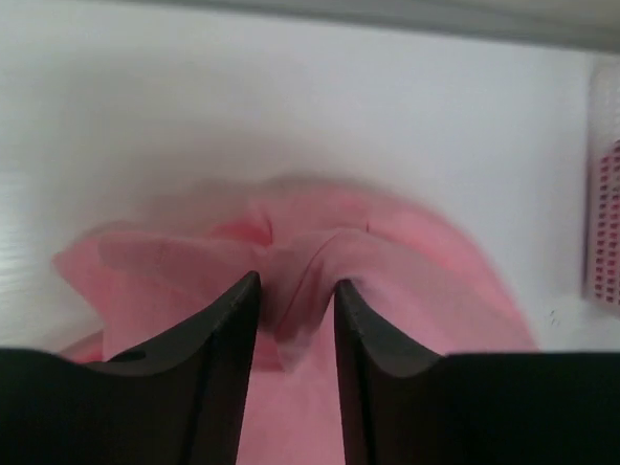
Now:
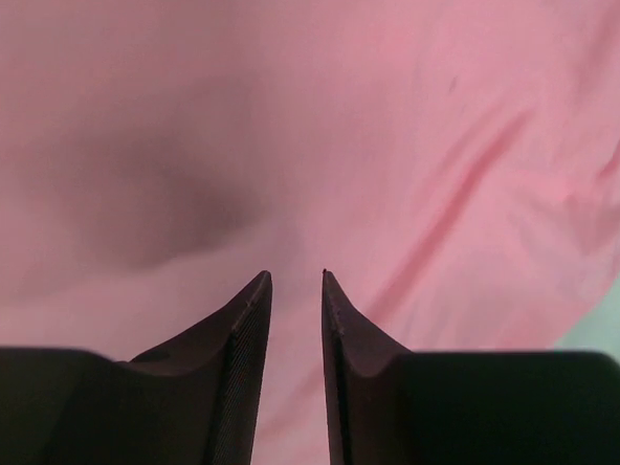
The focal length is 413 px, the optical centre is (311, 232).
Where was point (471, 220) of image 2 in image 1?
hidden
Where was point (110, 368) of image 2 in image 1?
on the gripper
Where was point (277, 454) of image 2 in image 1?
out of view
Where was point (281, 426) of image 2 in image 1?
out of view
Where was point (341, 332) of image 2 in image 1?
on the gripper
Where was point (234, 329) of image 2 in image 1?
on the gripper
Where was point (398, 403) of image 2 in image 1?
on the gripper
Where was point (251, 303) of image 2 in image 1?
on the gripper
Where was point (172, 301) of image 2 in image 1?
out of view
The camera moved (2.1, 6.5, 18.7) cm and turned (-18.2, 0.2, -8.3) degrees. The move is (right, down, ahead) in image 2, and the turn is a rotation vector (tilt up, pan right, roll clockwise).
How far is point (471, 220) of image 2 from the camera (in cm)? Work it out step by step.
In image 1: hidden, so can't triangulate
Estimated depth ~ 22.9 cm
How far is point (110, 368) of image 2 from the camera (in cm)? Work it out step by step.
In image 1: it moves with the camera, so can't triangulate
Estimated depth ~ 4.0 cm
